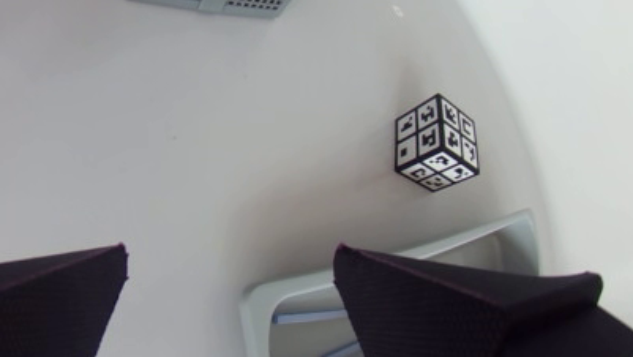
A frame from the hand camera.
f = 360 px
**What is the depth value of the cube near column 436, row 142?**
11.7 in.

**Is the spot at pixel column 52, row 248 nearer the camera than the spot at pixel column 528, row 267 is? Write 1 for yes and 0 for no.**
1

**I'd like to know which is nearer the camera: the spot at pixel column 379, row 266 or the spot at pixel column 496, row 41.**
The spot at pixel column 379, row 266.

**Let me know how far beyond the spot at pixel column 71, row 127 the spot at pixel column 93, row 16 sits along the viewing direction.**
1.1 in.

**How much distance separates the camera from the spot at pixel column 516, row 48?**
22.7 in.

